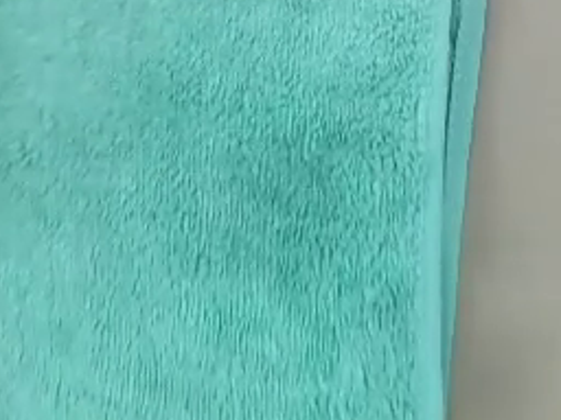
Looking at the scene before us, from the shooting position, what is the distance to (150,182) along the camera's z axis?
0.229 metres

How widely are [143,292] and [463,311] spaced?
94 millimetres

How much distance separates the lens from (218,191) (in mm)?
227

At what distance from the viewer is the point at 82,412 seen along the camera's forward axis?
9.36 inches

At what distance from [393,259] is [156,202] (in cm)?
7.0

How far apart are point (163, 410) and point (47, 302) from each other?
0.049 m

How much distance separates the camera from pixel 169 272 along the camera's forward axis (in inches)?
9.06

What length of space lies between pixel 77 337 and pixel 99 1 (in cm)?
10.1

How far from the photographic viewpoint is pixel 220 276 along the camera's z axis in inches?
8.97

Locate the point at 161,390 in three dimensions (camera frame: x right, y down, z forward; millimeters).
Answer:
(-37, 54, 233)

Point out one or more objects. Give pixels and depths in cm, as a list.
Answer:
- towel (90, 178): 23.1 cm

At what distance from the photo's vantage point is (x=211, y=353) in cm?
23.0

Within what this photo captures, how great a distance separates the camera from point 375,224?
220mm

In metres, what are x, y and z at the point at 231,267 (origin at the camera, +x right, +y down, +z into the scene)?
(-0.014, 0.016, 0.227)

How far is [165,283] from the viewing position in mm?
231
